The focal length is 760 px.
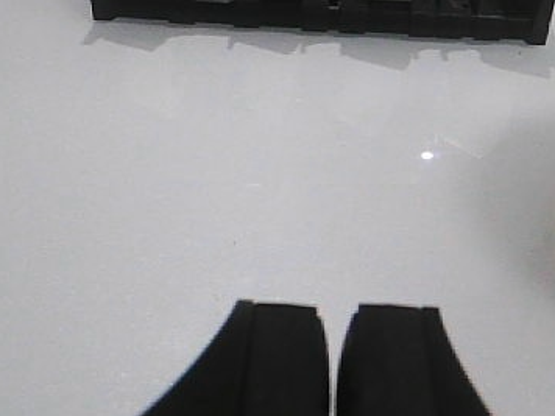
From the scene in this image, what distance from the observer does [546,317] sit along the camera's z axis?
419 millimetres

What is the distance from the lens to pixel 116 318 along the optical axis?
16.62 inches

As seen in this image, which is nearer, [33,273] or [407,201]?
[33,273]

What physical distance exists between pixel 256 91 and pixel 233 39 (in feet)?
0.279

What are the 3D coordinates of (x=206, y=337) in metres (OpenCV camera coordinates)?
(-0.037, 0.069, 0.412)

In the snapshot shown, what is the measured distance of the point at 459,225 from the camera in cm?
47.8

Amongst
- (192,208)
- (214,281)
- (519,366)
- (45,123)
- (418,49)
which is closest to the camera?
(519,366)

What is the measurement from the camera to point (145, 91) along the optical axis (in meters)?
0.598

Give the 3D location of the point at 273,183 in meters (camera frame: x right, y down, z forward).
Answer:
(-0.003, -0.017, 0.510)

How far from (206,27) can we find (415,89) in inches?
7.83

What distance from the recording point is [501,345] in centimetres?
40.5

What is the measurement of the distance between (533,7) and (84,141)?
0.388 metres

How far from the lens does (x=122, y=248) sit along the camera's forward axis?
464mm

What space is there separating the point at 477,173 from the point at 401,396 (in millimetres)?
446

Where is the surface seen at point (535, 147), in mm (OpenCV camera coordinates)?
(187, -44, 542)

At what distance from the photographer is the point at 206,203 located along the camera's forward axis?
494 mm

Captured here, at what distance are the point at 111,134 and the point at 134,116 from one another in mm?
27

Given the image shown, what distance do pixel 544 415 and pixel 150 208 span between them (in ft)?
0.865

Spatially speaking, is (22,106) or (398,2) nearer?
(22,106)

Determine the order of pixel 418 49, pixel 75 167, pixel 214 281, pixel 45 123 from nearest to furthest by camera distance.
pixel 214 281 → pixel 75 167 → pixel 45 123 → pixel 418 49

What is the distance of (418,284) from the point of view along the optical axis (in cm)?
43.9

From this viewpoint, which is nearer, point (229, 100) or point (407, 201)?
point (407, 201)

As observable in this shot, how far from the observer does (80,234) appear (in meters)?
0.474
